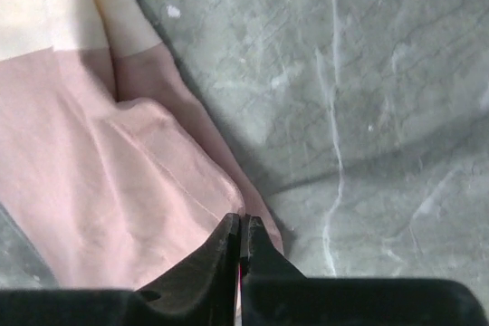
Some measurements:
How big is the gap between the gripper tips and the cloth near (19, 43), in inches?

approx. 4.4 inches

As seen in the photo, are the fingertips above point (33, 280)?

yes

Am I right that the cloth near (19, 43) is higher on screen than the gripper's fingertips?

yes

